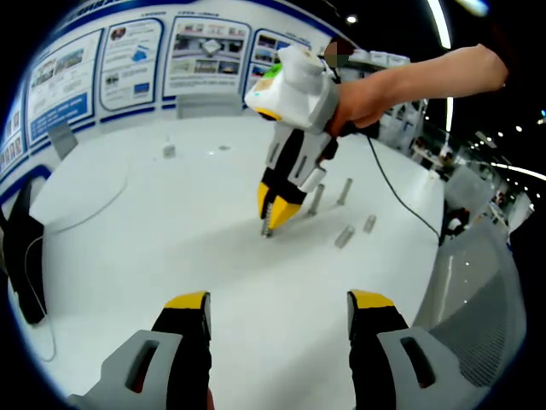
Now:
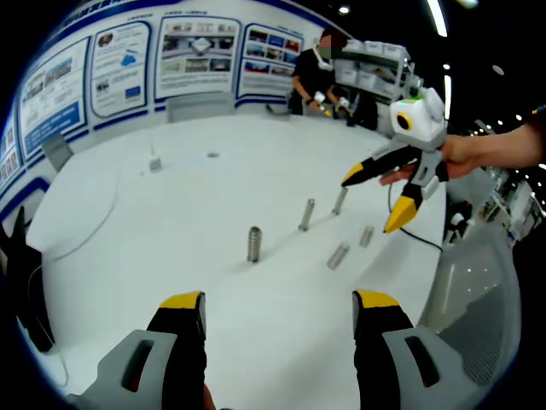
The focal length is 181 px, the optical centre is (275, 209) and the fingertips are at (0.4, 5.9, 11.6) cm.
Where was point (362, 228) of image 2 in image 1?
[365, 216]
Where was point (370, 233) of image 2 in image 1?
[373, 221]
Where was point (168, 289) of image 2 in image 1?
[171, 269]
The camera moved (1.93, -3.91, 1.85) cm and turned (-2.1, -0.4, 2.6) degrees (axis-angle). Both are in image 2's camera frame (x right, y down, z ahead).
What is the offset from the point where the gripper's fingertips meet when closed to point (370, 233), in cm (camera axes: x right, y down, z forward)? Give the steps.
Same point in image 1: (373, 221)
Lens distortion: too large to triangulate
Estimated depth ≈ 29.6 cm
Right of the camera ≈ 17.3 cm
Down from the camera ≈ 4.5 cm
From the fingertips = (right, down, depth) - fingertips = (17.3, 4.5, 29.6) - (0.4, 5.9, 11.6) = (16.9, -1.4, 18.0) cm
Between the fingers? no
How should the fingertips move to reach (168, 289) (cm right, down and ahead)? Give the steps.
Same point in image 1: (171, 269)
Lens distortion: too large to triangulate
Estimated depth ≈ 18.0 cm
Right of the camera ≈ -13.3 cm
Down from the camera ≈ 9.9 cm
From the fingertips = (right, down, depth) - fingertips = (-13.3, 9.9, 18.0) - (0.4, 5.9, 11.6) = (-13.7, 4.0, 6.4) cm
Between the fingers? no
